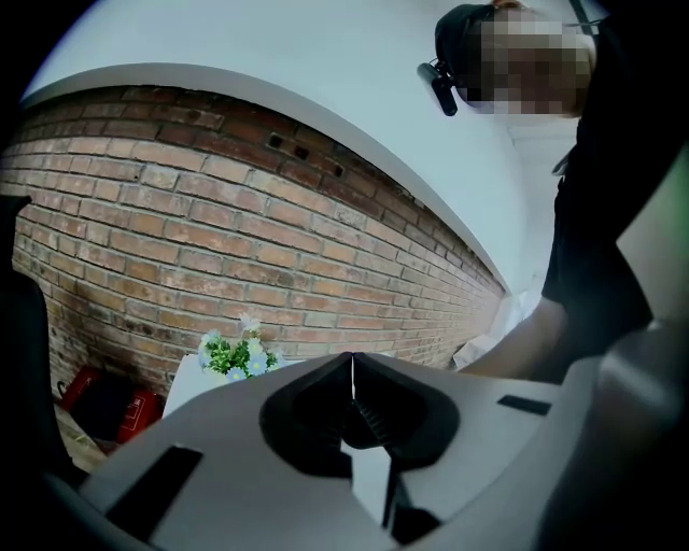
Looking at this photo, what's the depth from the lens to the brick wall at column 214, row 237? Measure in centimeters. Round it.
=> Roughly 33 centimeters from the viewpoint.
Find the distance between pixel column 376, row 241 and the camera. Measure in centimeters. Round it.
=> About 56 centimeters.
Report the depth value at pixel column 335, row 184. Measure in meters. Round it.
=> Close to 0.45 meters.
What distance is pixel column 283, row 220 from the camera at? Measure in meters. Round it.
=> Looks like 0.41 meters.
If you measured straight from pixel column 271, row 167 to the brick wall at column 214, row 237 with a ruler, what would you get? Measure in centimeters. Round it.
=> The distance is about 23 centimeters.
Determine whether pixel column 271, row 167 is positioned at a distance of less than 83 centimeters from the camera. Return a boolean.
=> True
